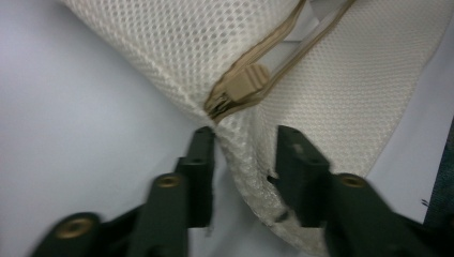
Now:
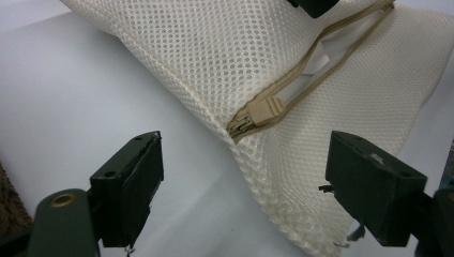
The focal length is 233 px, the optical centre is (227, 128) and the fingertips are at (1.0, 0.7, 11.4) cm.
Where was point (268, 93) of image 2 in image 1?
[249, 58]
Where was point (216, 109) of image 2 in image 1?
[189, 86]
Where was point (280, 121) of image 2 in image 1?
[265, 96]
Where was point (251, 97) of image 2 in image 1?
[227, 67]
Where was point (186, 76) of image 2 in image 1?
[151, 49]
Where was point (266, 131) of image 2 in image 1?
[250, 108]
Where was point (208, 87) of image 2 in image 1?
[177, 59]
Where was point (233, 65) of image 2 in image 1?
[205, 29]
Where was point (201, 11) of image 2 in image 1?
out of view
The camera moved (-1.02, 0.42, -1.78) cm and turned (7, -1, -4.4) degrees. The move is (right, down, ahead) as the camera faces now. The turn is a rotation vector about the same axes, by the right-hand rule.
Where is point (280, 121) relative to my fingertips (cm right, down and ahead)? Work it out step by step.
Match in image 1: (265, 96)
Lens distortion: small
Corrected for the turn = (265, 96) rotated by (-7, 1, 4.4) degrees = (270, 128)
Shift in x = 270 − 280 = -10 px
Pixels from centre = 270 − 227 = 43 px
Depth = (focal length × move right − pixels from centre × move ahead) ÷ shift = (233 × (-1.02) − 43 × (-1.78)) ÷ (-10) = (-237.66 − (-76.54)) ÷ (-10) = -161.12 ÷ (-10) = 16.1 cm
Right of the camera = (x − centre x) × depth ÷ focal length = (280 − 227) × 16.1 ÷ 233 = 3.7 cm
Down from the camera = (y − centre y) × depth ÷ focal length = (121 − 128) × 16.1 ÷ 233 = -0.5 cm
Offset = (right, down, depth) − fingertips = (3.7, -0.5, 16.1) − (1.0, 0.7, 11.4) = (2.7, -1.2, 4.7) cm
Between the fingers? no
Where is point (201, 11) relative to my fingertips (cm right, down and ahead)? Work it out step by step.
Match in image 1: out of view, so can't triangulate
Depth ≈ 15.1 cm
Right of the camera = (x − centre x) × depth ÷ focal length = (201 − 227) × 15.1 ÷ 233 = -1.7 cm
Down from the camera = (y − centre y) × depth ÷ focal length = (11 − 128) × 15.1 ÷ 233 = -7.6 cm
Offset = (right, down, depth) − fingertips = (-1.7, -7.6, 15.1) − (1.0, 0.7, 11.4) = (-2.7, -8.3, 3.7) cm
Between the fingers? no
